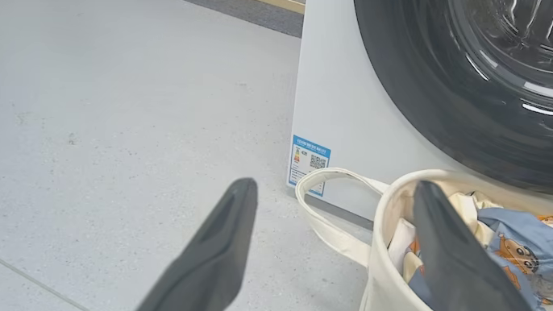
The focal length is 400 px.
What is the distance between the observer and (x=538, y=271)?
0.386 meters

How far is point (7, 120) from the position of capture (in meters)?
0.885

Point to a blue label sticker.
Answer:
(309, 162)

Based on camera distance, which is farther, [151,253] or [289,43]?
[289,43]

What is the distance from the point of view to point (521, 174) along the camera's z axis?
42.5 centimetres

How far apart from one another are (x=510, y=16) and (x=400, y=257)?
31.0cm

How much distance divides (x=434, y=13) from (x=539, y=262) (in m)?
0.295

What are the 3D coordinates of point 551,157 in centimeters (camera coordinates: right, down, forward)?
(30.6, 0.3, 39.6)

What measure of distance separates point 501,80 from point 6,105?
37.86 inches

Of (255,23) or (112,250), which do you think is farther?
(255,23)

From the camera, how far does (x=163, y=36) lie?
3.986ft

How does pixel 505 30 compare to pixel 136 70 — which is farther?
pixel 136 70

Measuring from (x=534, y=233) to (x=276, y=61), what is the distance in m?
0.880

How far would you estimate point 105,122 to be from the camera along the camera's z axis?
0.899m

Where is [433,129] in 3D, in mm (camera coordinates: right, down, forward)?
(189, -31, 458)

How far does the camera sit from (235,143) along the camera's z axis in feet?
2.844

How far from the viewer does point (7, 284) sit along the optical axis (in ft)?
1.983

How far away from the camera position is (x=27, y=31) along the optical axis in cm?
118.3
